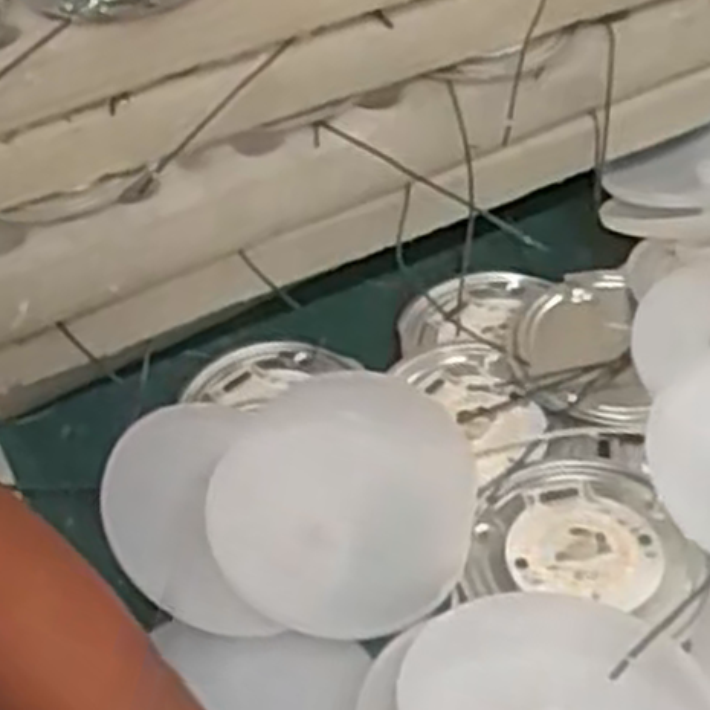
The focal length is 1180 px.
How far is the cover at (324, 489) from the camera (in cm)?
52.5
